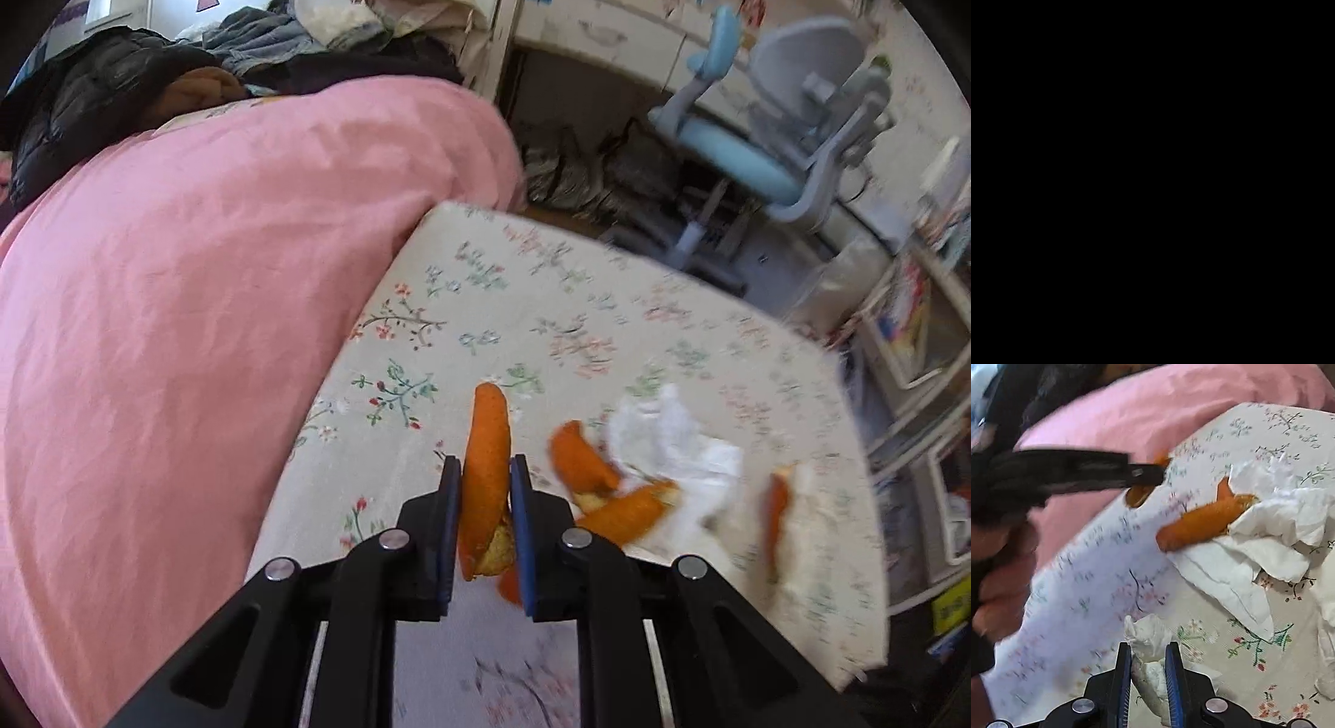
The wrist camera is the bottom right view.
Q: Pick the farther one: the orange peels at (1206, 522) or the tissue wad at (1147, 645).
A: The more distant is the orange peels.
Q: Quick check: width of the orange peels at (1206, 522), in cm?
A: About 2.4cm.
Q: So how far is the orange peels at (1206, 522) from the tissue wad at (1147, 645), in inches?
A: It comes to 3.8in.
